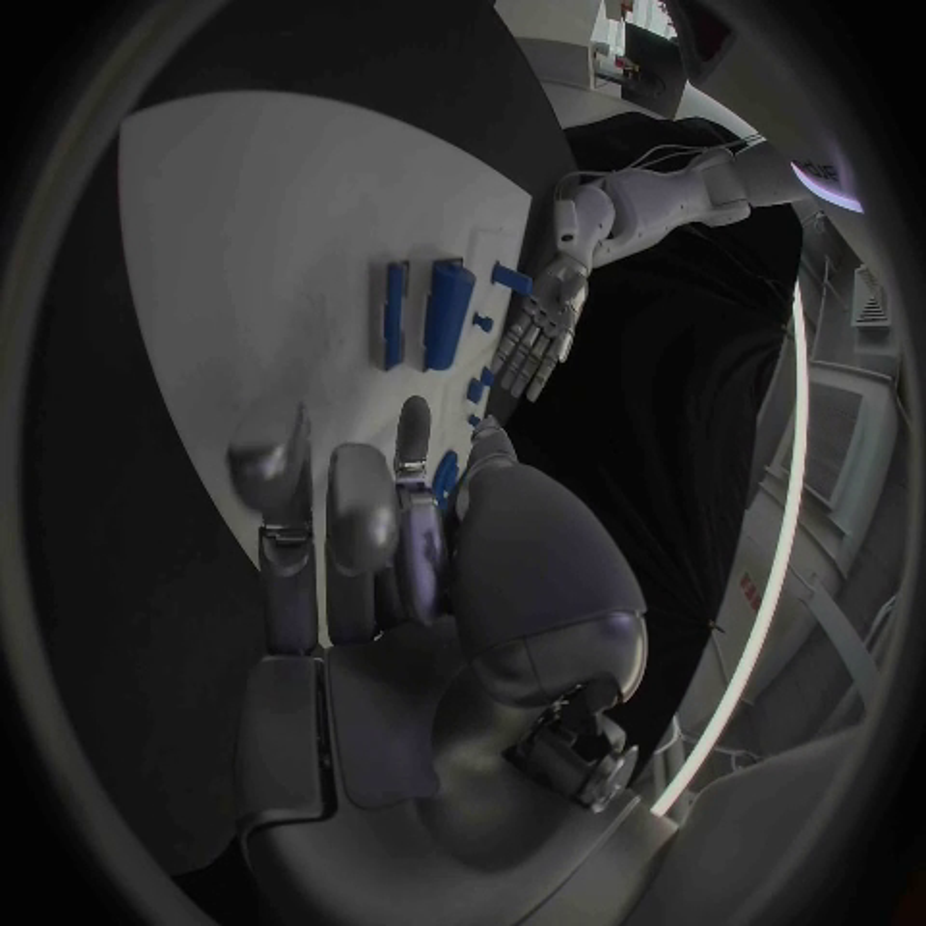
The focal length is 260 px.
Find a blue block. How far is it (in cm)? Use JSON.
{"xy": [452, 284], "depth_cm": 16.6}
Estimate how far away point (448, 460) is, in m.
0.365
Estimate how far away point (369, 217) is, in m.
0.119
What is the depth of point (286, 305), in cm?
10.1
